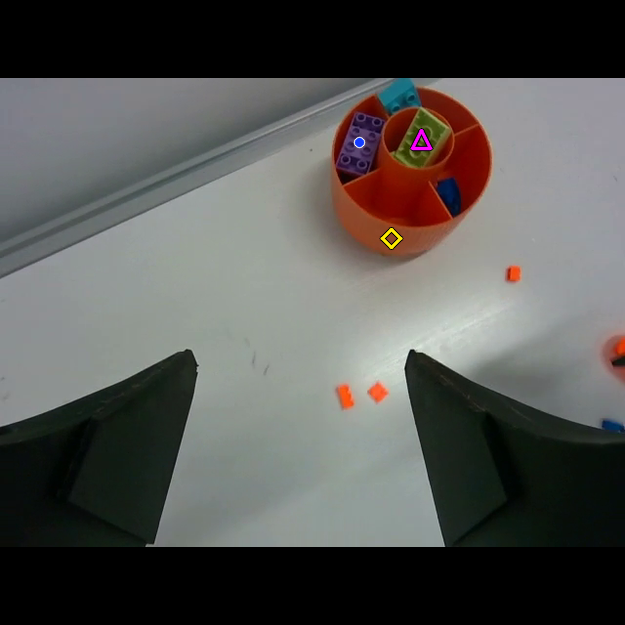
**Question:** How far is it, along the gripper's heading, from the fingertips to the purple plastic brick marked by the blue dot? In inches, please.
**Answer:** Roughly 11 inches.

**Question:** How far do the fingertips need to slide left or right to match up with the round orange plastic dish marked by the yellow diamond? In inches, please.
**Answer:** Right: 3 inches.

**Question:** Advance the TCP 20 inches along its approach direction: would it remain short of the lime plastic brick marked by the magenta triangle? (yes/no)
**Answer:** No.

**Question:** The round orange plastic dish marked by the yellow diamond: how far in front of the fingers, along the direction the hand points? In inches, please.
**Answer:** Roughly 8 inches.

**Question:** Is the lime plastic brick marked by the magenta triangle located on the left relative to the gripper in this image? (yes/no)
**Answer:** No.

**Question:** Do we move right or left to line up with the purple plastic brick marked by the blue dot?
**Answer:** Right.

